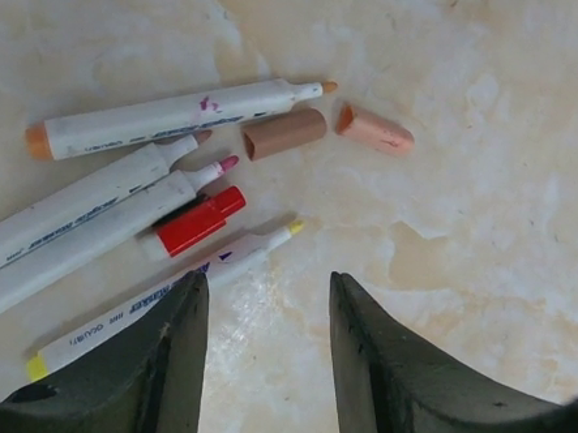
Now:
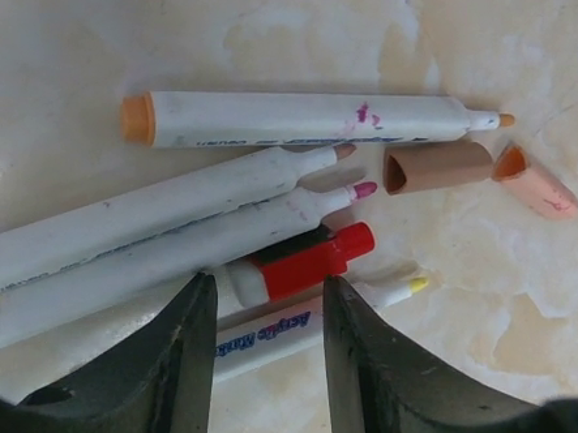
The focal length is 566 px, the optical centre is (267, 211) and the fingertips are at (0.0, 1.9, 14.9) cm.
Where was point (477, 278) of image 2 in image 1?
[352, 216]
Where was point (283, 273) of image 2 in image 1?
[175, 234]
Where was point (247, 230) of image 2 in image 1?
[141, 208]
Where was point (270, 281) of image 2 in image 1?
[166, 241]
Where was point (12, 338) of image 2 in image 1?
out of view
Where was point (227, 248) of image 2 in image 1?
[129, 224]
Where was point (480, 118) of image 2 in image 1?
[304, 89]
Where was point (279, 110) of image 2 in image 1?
[141, 114]
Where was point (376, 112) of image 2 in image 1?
[215, 101]
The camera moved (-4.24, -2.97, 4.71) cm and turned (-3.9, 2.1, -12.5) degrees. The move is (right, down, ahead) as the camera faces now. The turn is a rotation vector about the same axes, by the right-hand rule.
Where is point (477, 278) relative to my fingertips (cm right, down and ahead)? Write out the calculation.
In image 1: (352, 216)
Lens distortion: small
Without the rotation = (352, 216) rotated by (3.9, -2.1, 12.5) degrees = (332, 194)
Shift in x = 332 - 477 = -145 px
Pixels from centre = 332 - 267 = 65 px
Depth = (focal length * move right - pixels from centre * move ahead) / shift = (566 * (-4.24) - 65 * 4.71) / (-145) = (-2399.84 - 306.15) / (-145) = -2705.99 / (-145) = 18.7 cm
Right of the camera = (x - centre x) * depth / focal length = (477 - 267) * 18.7 / 566 = 6.9 cm
Down from the camera = (y - centre y) * depth / focal length = (278 - 211) * 18.7 / 566 = 2.2 cm
From the fingertips = (right, down, depth) - fingertips = (6.9, 2.2, 18.7) - (0.0, 1.9, 14.9) = (6.9, 0.3, 3.8) cm
Would closing now pinch that exact spot? no
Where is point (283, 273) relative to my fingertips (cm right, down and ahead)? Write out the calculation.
In image 1: (175, 234)
Lens distortion: small
Without the rotation = (175, 234) rotated by (3.9, -2.1, 12.5) degrees = (155, 173)
Shift in x = 155 - 283 = -128 px
Pixels from centre = 155 - 267 = -112 px
Depth = (focal length * move right - pixels from centre * move ahead) / shift = (566 * (-4.24) - (-112) * 4.71) / (-128) = (-2399.84 - (-527.52)) / (-128) = -1872.32 / (-128) = 14.6 cm
Right of the camera = (x - centre x) * depth / focal length = (283 - 267) * 14.6 / 566 = 0.4 cm
Down from the camera = (y - centre y) * depth / focal length = (273 - 211) * 14.6 / 566 = 1.6 cm
From the fingertips = (right, down, depth) - fingertips = (0.4, 1.6, 14.6) - (0.0, 1.9, 14.9) = (0.4, -0.3, -0.3) cm
Would closing now pinch that exact spot? yes
